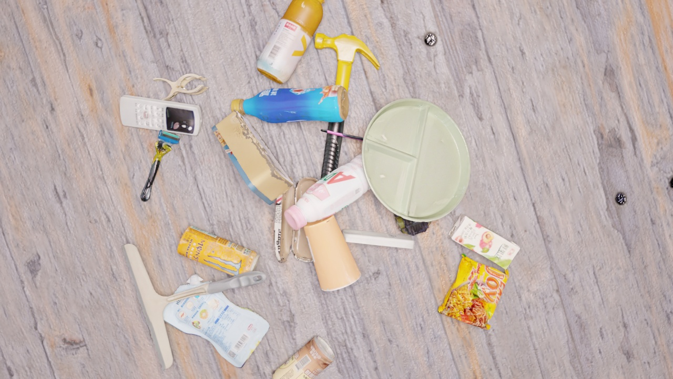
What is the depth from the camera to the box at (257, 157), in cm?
85.5
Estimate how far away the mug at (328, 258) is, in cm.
87.2
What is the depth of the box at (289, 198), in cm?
89.8
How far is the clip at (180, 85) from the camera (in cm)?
91.0
